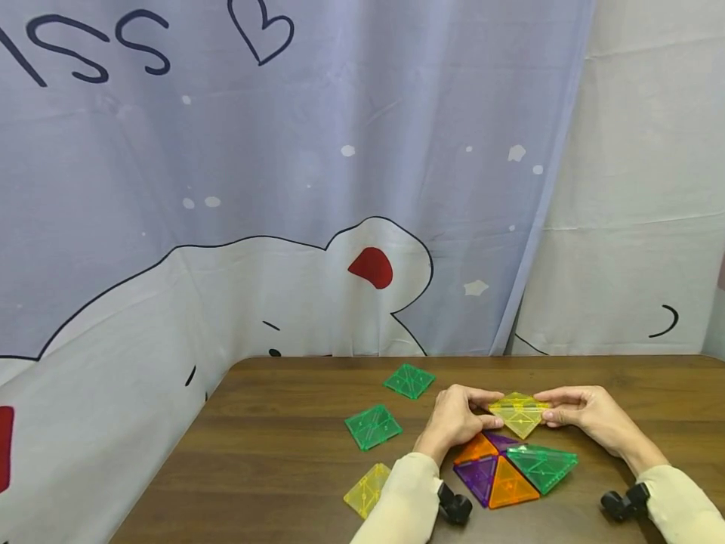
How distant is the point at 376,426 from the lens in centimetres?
63.1

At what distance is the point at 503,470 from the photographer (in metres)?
0.507

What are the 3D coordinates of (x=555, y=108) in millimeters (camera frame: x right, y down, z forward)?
(290, -273, 530)

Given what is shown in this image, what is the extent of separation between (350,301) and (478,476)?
0.397 m

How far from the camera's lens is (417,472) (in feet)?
1.534

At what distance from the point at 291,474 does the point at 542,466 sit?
375mm

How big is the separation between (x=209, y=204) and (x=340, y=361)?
0.432 metres

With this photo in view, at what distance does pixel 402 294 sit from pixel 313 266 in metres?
0.181

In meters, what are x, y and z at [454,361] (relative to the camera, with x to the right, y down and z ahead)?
(0.199, 0.214, 0.785)

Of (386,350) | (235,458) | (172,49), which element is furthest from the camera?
(386,350)

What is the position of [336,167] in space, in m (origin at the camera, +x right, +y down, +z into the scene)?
(-0.040, -0.188, 0.608)

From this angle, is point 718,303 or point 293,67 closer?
point 293,67

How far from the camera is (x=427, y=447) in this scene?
505 millimetres

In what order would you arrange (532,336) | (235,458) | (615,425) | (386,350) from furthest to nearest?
(386,350) > (532,336) > (235,458) > (615,425)

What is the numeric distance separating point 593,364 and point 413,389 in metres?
0.375

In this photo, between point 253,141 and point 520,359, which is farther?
point 520,359

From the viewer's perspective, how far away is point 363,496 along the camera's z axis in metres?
0.525

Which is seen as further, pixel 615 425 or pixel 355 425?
pixel 355 425

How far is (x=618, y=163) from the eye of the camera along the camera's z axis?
0.527 m

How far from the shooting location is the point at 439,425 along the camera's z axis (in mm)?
530

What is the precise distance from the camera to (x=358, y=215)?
2.110 feet

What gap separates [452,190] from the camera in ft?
1.920

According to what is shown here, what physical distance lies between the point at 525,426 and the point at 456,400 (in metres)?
0.129
